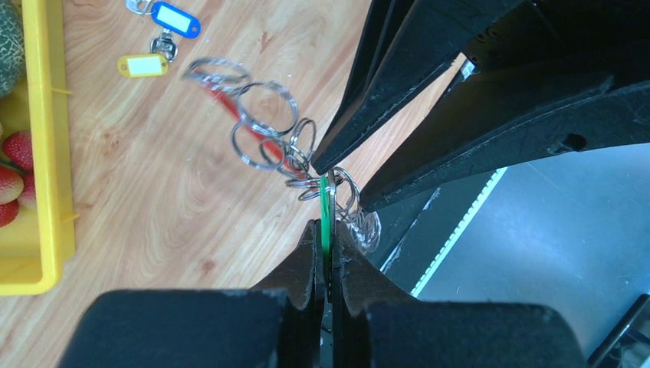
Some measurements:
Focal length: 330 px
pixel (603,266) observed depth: 48.9cm
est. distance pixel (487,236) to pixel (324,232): 39.2cm
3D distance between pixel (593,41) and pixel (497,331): 9.6cm
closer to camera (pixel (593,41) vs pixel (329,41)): pixel (593,41)
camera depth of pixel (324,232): 11.9cm
